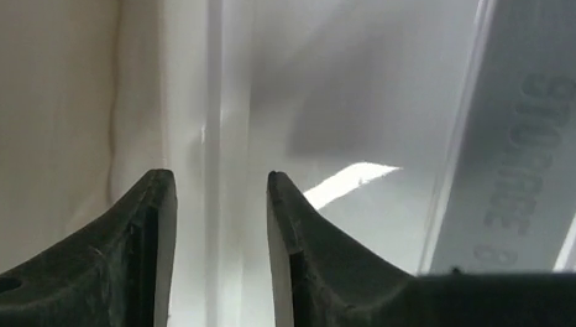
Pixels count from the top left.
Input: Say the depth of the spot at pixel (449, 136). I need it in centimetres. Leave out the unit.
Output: 16.2
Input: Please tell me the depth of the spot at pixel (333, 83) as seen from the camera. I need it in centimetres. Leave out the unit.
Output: 16.2
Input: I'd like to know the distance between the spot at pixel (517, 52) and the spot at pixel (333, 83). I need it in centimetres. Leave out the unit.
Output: 5.0
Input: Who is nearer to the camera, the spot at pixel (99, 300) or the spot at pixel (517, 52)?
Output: spot at pixel (99, 300)
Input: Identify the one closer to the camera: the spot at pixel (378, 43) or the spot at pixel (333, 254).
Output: spot at pixel (333, 254)
